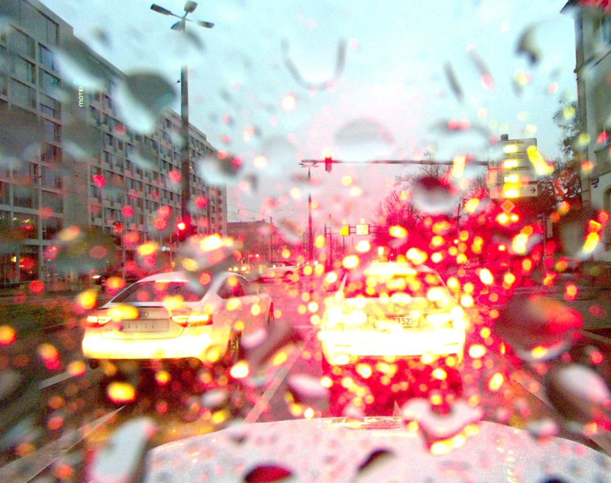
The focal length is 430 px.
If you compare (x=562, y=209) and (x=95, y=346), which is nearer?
(x=95, y=346)

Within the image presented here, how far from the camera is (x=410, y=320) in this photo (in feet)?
15.7

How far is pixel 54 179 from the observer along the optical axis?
6141cm

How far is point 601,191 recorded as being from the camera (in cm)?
1582

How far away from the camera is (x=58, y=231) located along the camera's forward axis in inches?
2519

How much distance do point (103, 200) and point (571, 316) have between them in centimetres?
6931

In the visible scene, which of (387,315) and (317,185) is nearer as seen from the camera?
(387,315)

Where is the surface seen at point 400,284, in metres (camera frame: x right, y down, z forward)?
(1.14, 0.50, 4.89)

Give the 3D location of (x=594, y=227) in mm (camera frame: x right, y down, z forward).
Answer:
(12026, -584, 16358)

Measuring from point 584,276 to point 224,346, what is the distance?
14.1 metres

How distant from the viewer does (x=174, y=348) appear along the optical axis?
5376mm

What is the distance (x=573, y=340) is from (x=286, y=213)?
4326cm

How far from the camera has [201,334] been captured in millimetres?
5509

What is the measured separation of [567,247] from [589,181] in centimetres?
409

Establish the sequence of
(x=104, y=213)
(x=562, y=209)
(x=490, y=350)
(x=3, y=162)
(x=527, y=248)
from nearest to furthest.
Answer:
(x=490, y=350) → (x=562, y=209) → (x=3, y=162) → (x=104, y=213) → (x=527, y=248)

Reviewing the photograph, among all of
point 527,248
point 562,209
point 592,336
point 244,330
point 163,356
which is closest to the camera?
point 163,356

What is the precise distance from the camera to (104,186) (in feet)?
224

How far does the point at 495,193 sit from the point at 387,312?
12.6m

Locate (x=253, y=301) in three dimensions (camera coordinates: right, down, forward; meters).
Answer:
(-0.84, 1.02, 7.40)

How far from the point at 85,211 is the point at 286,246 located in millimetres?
31738

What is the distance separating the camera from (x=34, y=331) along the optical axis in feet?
32.5

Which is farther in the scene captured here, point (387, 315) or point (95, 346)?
point (95, 346)

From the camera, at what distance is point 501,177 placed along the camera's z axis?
15490 millimetres
